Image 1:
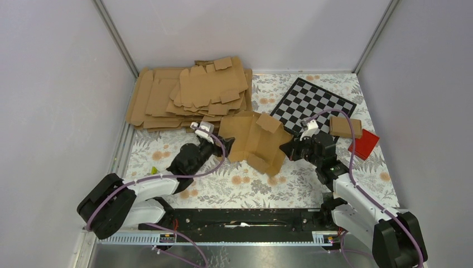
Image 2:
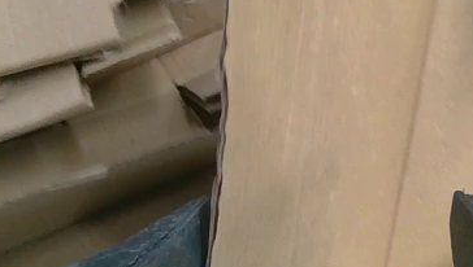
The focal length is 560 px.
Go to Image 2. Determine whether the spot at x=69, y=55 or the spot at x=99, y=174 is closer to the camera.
The spot at x=99, y=174
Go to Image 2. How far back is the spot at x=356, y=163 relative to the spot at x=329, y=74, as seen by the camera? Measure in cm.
3.7 cm
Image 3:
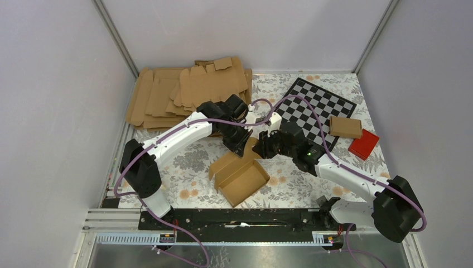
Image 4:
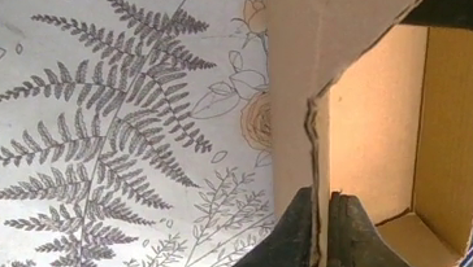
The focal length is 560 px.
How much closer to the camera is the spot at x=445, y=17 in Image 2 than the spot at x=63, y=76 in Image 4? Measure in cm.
4.1 cm
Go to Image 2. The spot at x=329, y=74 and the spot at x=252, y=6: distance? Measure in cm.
5.3 cm
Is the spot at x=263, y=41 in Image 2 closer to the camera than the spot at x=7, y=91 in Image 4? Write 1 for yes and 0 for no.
1
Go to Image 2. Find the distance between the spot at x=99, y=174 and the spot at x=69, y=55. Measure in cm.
7.2 cm
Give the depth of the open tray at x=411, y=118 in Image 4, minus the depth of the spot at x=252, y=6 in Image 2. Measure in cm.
17.1 cm
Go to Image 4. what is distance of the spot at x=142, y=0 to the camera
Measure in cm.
25.4 cm
